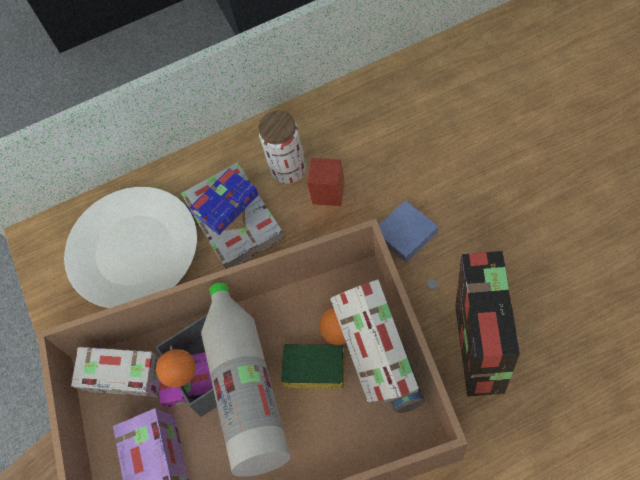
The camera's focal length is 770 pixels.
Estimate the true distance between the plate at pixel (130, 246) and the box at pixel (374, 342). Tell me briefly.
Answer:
~0.55 meters
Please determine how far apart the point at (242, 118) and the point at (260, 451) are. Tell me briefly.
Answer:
I'd say 0.73 meters.
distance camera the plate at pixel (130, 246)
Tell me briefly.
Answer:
Somewhere near 1.47 meters.
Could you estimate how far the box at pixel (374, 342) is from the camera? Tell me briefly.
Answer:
Its depth is about 1.17 meters.
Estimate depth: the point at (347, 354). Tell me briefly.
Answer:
That's 1.32 meters.
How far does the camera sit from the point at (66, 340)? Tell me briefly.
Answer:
The depth is 1.31 meters.
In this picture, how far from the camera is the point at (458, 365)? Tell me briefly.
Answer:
I'd estimate 1.29 meters.
